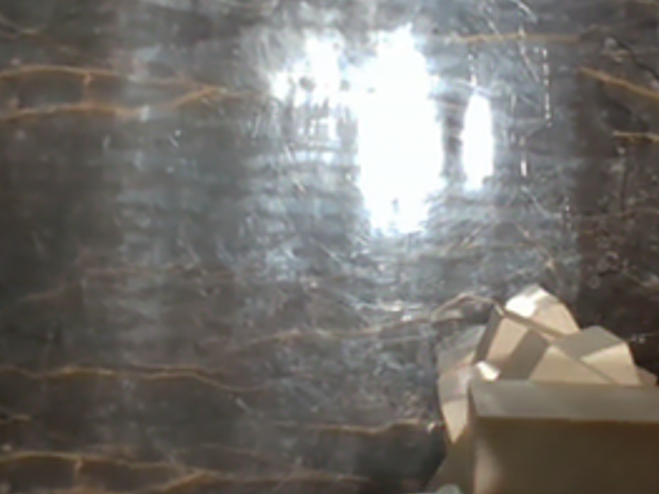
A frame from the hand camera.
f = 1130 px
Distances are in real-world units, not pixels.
point (590, 226) distance from point (186, 66): 6.5 in
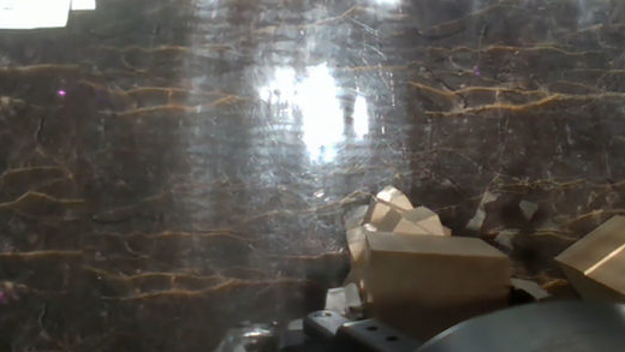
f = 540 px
point (65, 252) distance from point (31, 113): 4.5 in
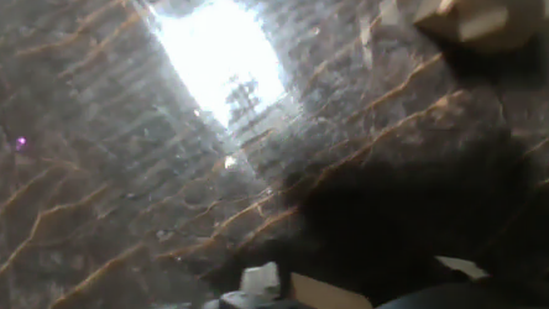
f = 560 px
point (339, 135) distance from point (153, 46): 4.9 in
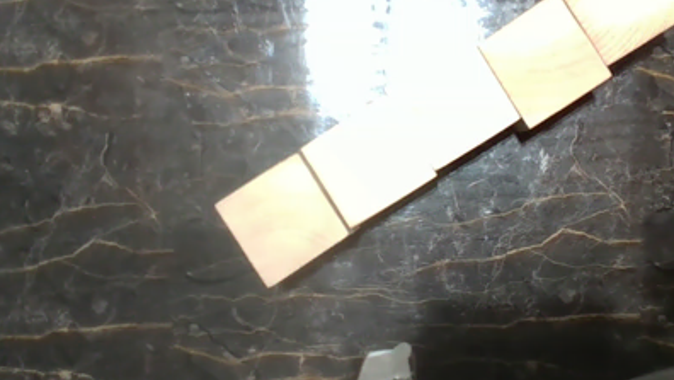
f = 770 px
point (97, 115) distance from point (606, 94): 11.0 in
